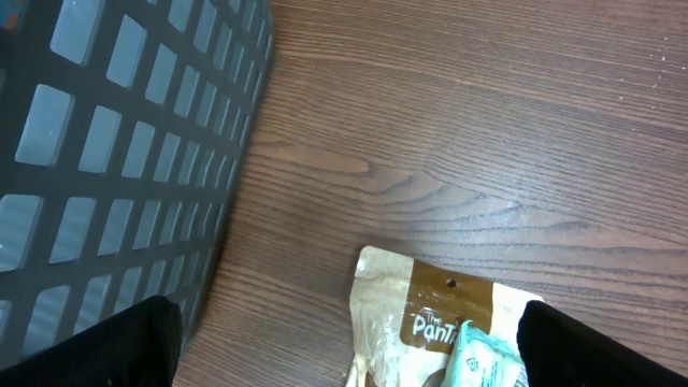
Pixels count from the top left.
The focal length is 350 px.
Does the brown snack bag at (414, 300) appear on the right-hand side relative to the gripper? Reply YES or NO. YES
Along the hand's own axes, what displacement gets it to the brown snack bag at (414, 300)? 2.1 inches right, 4.7 inches down and 5.3 inches forward
